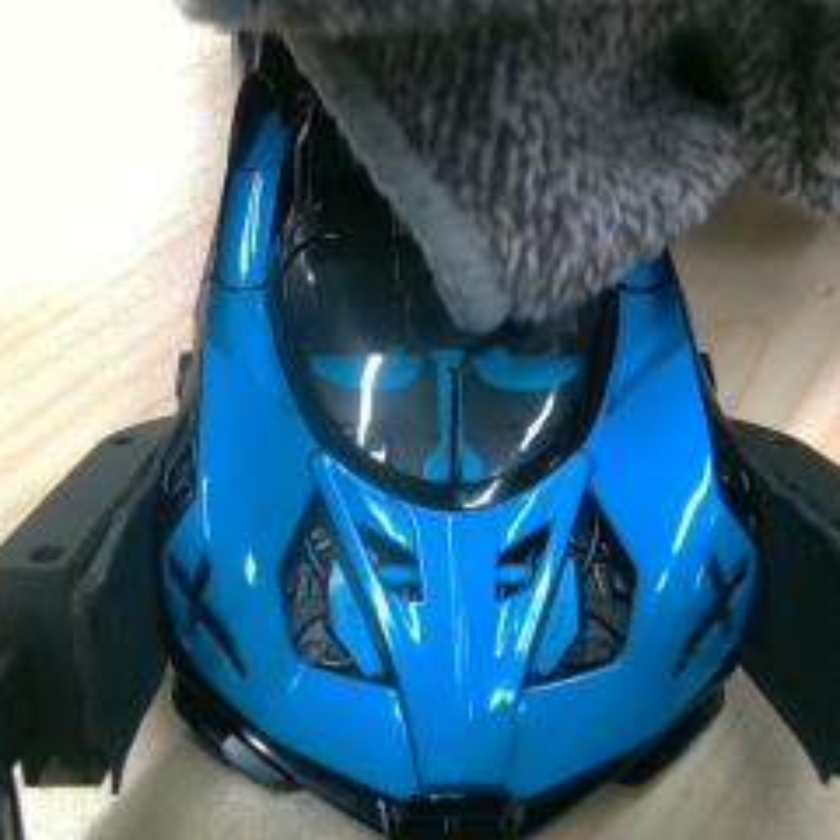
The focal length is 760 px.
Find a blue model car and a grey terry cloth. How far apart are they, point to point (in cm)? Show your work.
Blue model car: at (463, 561), depth ≈ 7.1 cm
Grey terry cloth: at (554, 124), depth ≈ 8.6 cm
Gap across the image ≈ 4.8 cm
Depth gap = 8.6 - 7.1 = 1.5 cm
Total distance = sqrt(gap across the image^2 + depth gap^2) = sqrt(4.8^2 + 1.5^2) = 5.0 cm
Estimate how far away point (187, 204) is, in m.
0.14
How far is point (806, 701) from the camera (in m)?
0.07
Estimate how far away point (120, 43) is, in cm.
16.6
